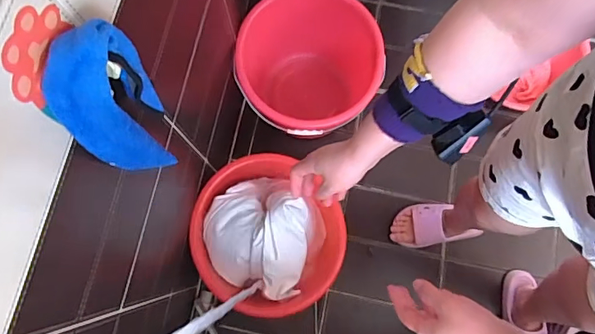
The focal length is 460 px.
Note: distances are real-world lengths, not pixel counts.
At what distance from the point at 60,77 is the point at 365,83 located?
1.099 meters

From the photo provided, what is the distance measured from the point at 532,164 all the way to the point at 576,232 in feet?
0.310

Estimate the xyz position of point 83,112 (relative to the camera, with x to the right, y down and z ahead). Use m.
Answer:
(-0.188, -0.048, 0.397)

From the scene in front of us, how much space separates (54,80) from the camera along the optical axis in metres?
0.372

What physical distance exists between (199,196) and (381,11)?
80.4 centimetres

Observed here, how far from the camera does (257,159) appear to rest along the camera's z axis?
1057 mm

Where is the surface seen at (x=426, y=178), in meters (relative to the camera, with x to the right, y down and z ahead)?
(0.383, 0.030, 1.374)

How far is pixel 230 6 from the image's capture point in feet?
3.389

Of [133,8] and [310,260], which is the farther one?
[310,260]

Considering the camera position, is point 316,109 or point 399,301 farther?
point 316,109

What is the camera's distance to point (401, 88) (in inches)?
18.97

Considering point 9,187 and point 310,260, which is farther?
point 310,260

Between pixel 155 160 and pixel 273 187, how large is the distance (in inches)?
23.16

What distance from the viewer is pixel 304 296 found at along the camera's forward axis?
1.037 m

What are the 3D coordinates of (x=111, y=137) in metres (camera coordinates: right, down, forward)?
(-0.182, -0.029, 0.445)

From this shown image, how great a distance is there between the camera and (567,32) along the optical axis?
354 mm

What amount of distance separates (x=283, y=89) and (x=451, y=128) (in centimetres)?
88.4

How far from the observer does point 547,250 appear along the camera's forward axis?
1.245 m

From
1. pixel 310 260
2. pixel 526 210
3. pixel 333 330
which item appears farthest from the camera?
pixel 333 330

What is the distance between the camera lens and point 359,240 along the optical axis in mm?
1316

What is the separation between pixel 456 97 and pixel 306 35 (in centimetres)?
83.2

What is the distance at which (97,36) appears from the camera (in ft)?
1.269

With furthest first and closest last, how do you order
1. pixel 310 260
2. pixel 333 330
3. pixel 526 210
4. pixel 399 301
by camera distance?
pixel 333 330 > pixel 310 260 > pixel 526 210 > pixel 399 301
